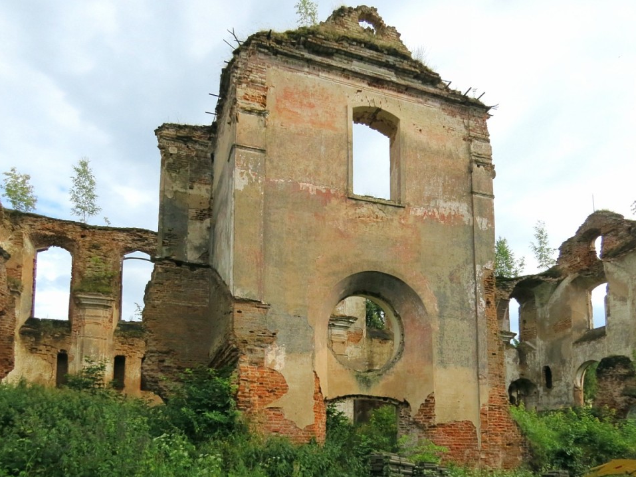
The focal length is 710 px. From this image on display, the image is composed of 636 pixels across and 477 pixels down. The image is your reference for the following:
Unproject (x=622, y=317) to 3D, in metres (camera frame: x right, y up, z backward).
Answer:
(7.32, -1.89, -16.97)

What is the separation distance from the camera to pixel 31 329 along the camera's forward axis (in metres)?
17.8

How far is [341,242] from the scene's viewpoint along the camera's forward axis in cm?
1147

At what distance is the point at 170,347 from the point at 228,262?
268 centimetres

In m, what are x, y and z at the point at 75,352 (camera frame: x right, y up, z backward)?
(-6.16, -2.90, -17.94)

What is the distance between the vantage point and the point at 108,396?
1299 cm

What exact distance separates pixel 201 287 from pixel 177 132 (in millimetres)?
3214

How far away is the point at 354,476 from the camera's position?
31.1 ft

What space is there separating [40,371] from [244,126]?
1008cm

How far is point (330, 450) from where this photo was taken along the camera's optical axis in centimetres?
1014

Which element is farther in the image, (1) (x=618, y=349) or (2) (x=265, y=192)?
(1) (x=618, y=349)

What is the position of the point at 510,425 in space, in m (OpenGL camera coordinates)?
(3.23, -3.15, -11.89)

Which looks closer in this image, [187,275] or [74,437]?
[74,437]

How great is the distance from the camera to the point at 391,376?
37.8 ft

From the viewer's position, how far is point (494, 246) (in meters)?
12.8

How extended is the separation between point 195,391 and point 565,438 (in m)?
7.26

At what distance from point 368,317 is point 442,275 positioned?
13.4m

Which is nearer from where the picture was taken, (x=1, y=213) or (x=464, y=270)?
(x=464, y=270)

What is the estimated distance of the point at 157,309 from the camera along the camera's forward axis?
12797 millimetres

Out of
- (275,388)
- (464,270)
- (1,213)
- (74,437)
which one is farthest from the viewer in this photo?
(1,213)

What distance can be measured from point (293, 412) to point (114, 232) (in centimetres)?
1027

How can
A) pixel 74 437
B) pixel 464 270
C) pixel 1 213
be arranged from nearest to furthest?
pixel 74 437, pixel 464 270, pixel 1 213

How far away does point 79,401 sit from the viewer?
10696 millimetres
